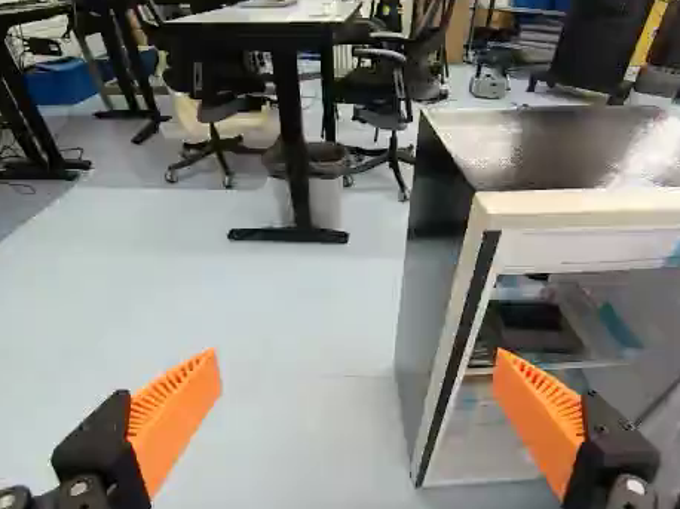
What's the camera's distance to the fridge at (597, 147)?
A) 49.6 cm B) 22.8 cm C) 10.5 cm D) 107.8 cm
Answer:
A
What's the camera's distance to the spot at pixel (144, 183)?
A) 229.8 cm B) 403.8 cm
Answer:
A
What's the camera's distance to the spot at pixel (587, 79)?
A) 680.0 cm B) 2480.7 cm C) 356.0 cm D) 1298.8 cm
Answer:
C
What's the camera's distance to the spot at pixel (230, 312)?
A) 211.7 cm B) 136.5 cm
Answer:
B
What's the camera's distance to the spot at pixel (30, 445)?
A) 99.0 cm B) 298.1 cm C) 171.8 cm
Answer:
A
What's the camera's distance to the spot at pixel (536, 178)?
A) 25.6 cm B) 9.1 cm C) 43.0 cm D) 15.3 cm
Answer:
C
